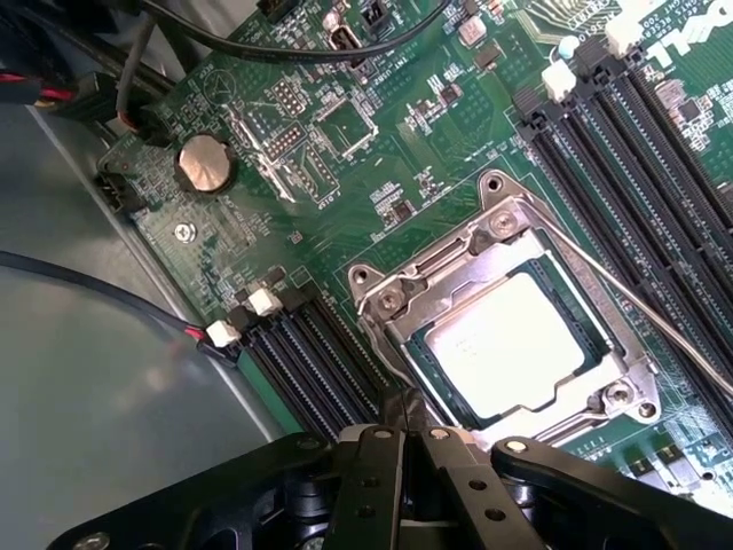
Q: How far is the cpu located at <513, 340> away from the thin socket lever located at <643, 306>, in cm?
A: ~4 cm
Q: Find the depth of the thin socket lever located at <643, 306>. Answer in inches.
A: ~5 in
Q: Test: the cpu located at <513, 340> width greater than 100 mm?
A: no
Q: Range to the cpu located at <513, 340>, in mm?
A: ~151 mm
